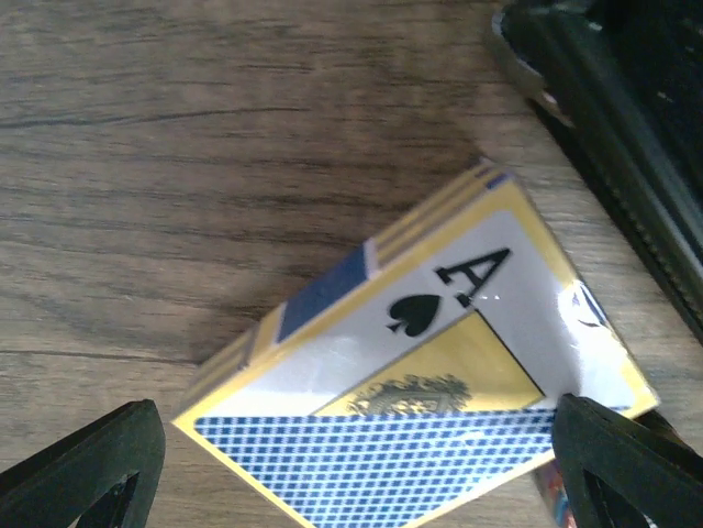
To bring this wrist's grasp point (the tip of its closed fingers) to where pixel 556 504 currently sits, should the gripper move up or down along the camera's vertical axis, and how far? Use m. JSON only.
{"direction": "down", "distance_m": 0.025}

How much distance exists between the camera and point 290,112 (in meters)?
0.089

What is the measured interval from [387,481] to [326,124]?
0.276 ft

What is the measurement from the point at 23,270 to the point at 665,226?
13.7 cm

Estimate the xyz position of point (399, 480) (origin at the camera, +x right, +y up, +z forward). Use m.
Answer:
(0.011, -0.052, 0.104)

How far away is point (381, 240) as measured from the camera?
0.305 ft

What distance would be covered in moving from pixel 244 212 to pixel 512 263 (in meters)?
0.058

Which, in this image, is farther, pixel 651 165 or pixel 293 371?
pixel 293 371

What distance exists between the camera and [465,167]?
0.093 meters

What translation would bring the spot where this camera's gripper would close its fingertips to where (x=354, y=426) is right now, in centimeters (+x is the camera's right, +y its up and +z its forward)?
(-0.1, -0.1, 0.2)

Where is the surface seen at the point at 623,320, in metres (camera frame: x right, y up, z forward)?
(0.068, -0.013, 0.108)

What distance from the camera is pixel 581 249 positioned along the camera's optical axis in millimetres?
100

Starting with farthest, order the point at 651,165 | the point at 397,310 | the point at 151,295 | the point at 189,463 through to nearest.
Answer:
the point at 189,463
the point at 151,295
the point at 397,310
the point at 651,165

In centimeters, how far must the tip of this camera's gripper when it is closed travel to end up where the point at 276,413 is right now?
1.9

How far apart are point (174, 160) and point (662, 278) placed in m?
0.113

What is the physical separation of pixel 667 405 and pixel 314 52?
0.129 metres

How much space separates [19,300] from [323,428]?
83mm

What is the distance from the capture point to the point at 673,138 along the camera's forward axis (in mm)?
60

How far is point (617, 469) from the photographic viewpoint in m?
0.072

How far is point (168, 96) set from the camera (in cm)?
8.8

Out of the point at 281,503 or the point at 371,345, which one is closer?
the point at 371,345

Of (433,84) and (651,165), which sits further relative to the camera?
(433,84)

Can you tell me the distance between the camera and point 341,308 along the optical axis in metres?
0.085

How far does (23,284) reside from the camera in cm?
10.6

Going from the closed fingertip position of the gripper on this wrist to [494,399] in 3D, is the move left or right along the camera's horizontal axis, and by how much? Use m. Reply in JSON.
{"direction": "right", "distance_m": 0.030}

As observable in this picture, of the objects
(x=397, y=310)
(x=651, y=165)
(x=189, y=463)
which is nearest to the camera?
(x=651, y=165)

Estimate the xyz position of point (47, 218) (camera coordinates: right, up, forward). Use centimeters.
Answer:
(-7.2, 1.1, 9.9)
